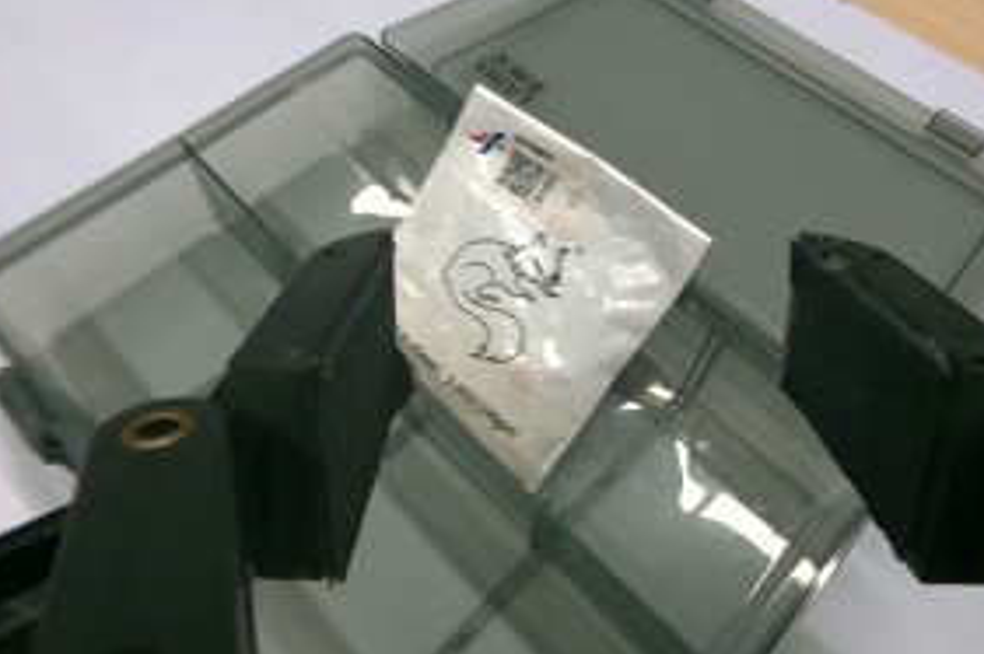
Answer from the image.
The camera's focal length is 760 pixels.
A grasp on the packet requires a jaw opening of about 3 in.
